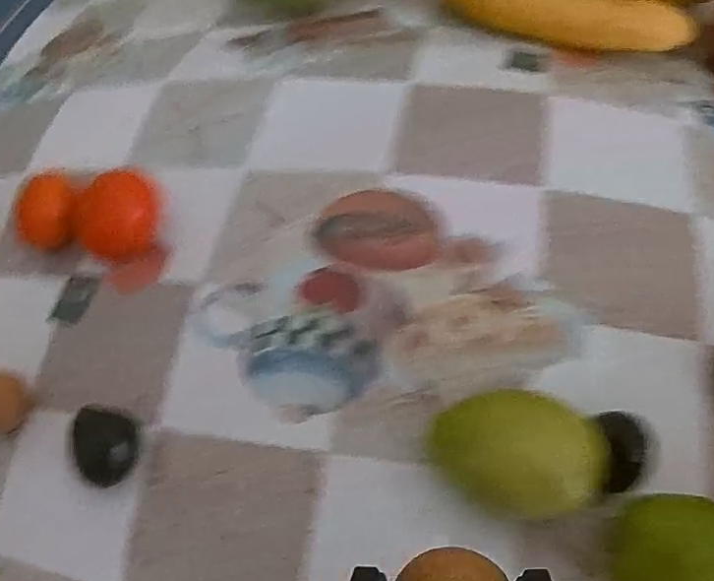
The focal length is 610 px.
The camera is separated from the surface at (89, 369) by 22.8 centimeters.
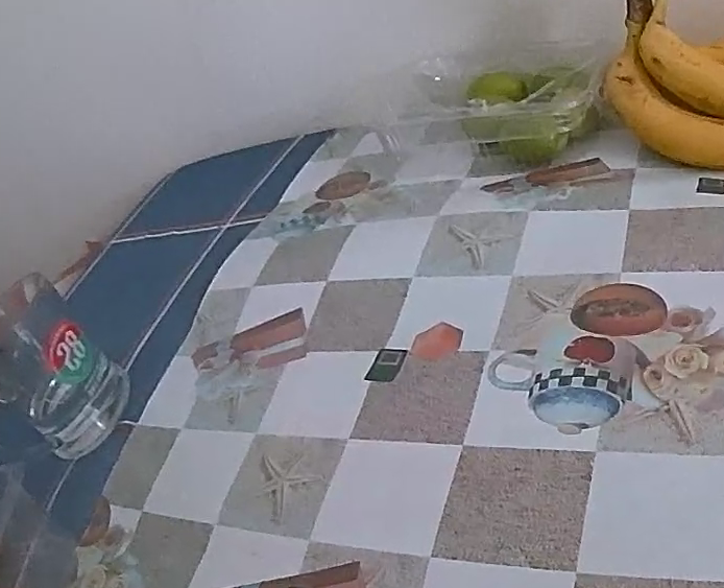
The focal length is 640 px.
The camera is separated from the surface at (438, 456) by 30.5 centimeters.
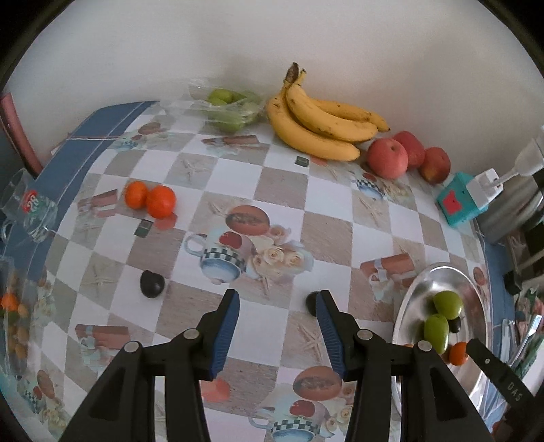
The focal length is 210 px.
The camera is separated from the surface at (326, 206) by 26.7 centimeters.
